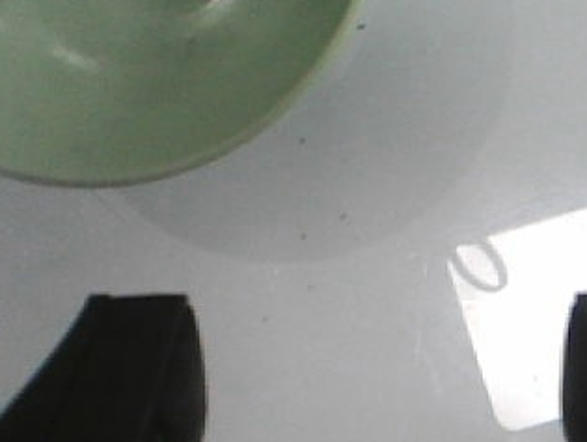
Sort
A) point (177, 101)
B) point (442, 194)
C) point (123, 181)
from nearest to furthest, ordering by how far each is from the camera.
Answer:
point (123, 181)
point (177, 101)
point (442, 194)

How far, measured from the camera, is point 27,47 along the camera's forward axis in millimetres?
264

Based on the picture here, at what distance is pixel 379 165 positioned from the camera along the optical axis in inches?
10.69

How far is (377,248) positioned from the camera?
27.5cm

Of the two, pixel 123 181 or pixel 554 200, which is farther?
pixel 554 200

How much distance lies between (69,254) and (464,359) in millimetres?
121

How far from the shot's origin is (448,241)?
0.896ft

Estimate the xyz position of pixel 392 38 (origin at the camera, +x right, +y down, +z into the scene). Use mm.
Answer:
(29, -54, 266)

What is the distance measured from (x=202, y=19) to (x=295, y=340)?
9.9 cm

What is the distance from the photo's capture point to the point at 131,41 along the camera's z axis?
0.882 ft

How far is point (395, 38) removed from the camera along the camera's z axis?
0.27 metres

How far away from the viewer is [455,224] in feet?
0.89

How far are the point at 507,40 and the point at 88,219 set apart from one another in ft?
0.44

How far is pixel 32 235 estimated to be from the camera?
0.28m

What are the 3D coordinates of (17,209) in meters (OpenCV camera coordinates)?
(-0.081, -0.004, 0.281)

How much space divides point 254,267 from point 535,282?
84 millimetres

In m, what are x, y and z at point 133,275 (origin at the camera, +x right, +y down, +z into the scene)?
(-0.047, 0.016, 0.281)

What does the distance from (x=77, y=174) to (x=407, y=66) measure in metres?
0.10

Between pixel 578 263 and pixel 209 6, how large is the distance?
0.13 m

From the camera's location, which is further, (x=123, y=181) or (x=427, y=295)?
(x=427, y=295)

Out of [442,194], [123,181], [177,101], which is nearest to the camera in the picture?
[123,181]

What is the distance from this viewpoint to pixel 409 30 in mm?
265
